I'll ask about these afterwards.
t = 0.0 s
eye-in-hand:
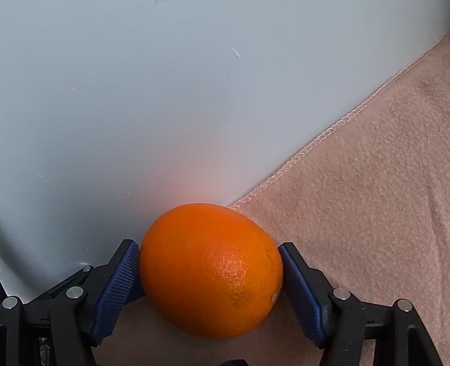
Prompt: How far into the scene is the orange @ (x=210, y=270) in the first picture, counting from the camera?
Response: 0.087 m

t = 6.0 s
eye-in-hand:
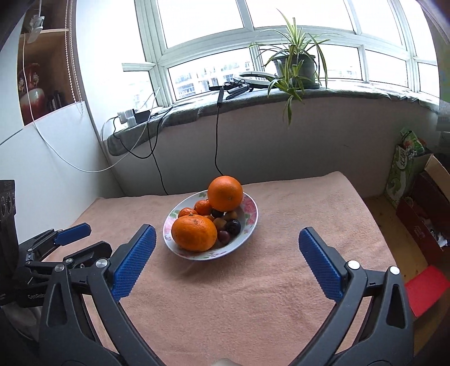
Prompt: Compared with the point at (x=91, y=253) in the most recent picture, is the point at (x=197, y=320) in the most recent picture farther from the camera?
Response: yep

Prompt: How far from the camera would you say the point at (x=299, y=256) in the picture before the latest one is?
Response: 0.101 m

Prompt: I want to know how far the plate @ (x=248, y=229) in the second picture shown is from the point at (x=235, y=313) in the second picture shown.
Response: 0.134 m

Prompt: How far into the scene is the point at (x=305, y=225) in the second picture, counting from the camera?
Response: 0.273 m

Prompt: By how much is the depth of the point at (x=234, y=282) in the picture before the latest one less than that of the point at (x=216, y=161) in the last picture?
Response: 0.462 m

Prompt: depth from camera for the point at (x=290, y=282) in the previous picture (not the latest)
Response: 0.096 m

